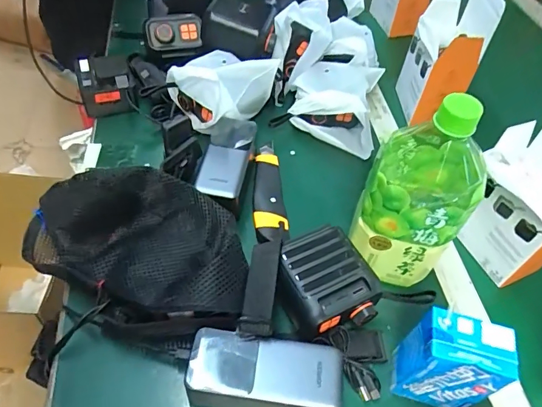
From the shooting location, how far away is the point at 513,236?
1.433 feet

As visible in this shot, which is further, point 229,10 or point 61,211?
point 229,10

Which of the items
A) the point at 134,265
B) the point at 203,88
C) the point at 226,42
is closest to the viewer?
the point at 134,265

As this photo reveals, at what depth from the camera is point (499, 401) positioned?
39.9cm

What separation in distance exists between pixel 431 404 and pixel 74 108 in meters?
1.352

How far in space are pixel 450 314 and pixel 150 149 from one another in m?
0.424

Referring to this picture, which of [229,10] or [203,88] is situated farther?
[229,10]

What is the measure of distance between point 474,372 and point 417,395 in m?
0.076

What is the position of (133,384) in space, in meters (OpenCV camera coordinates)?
(-0.128, 0.168, 0.397)

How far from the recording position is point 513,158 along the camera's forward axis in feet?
1.416

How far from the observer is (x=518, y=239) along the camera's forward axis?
0.435 meters

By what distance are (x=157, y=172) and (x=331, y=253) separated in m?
0.206

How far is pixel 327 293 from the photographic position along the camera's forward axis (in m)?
0.401

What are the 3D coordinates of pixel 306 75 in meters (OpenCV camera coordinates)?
(0.050, -0.180, 0.599)

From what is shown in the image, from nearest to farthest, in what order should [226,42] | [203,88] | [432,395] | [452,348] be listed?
[452,348]
[432,395]
[203,88]
[226,42]

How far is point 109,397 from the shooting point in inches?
15.49

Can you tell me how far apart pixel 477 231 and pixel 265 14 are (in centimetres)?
40.3

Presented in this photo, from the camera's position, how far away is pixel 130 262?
42.5 centimetres

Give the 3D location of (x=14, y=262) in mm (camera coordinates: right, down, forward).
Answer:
(-724, 165, 1203)

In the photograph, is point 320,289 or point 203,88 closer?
point 320,289

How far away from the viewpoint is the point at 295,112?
572mm

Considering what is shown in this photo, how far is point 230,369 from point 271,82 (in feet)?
1.228

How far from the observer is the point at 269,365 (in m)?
0.359
